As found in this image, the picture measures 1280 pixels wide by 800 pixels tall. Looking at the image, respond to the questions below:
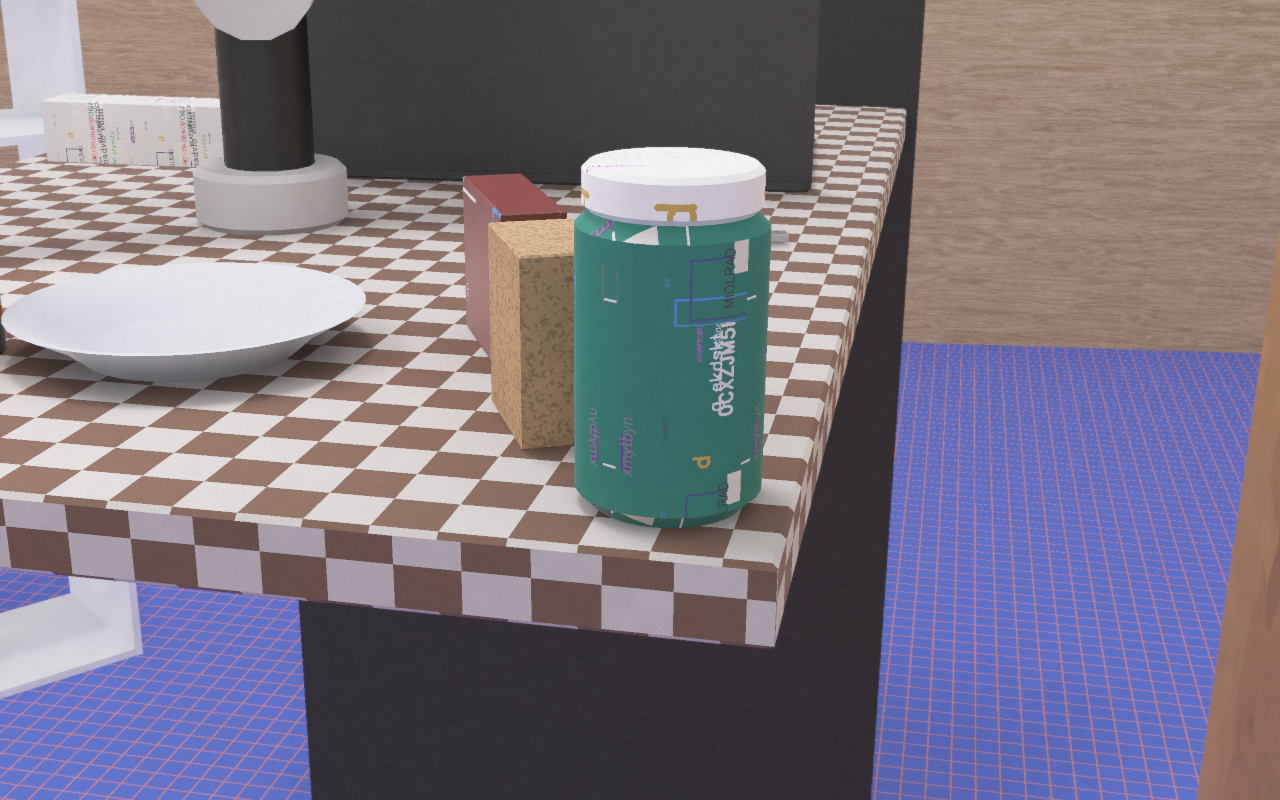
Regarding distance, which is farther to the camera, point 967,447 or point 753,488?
point 967,447

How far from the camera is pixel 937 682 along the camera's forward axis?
7.575 feet

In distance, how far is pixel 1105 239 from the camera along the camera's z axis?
385.7cm

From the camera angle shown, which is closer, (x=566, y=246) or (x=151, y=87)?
(x=566, y=246)

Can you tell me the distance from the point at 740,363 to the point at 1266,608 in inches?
40.16

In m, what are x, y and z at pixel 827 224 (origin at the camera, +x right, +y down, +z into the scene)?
(0.115, -0.108, 0.958)

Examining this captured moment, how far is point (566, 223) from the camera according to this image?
0.608 meters

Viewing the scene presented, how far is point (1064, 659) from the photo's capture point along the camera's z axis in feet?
7.812

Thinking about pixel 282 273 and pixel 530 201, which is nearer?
pixel 530 201

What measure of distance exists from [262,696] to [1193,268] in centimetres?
261.8

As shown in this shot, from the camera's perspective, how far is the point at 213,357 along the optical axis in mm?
631

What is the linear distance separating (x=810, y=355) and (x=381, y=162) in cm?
47.6

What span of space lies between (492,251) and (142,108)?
0.599m

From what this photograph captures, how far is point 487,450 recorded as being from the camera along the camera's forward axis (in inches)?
22.85

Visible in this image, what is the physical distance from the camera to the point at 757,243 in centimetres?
49.1

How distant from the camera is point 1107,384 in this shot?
3668 mm

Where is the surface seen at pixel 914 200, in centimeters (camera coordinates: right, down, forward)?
(68.0, -49.4, 386.0)
